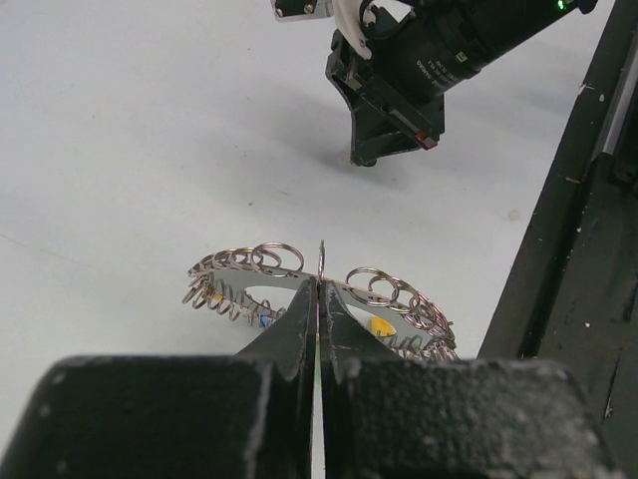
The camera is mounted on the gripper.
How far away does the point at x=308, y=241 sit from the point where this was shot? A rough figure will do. Measured from the camera, the point at x=308, y=241 is 37 centimetres away.
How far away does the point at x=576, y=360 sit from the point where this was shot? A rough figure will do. Measured from the camera, the point at x=576, y=360 is 31 centimetres away.
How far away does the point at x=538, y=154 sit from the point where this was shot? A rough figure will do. Measured from the camera, the point at x=538, y=154 is 40 centimetres away.
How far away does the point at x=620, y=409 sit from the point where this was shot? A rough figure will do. Measured from the camera, the point at x=620, y=409 is 30 centimetres away.
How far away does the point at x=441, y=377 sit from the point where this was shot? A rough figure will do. Measured from the camera, the point at x=441, y=377 is 3 centimetres away.
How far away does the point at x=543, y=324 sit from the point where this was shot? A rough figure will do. Measured from the camera, the point at x=543, y=324 is 33 centimetres away.
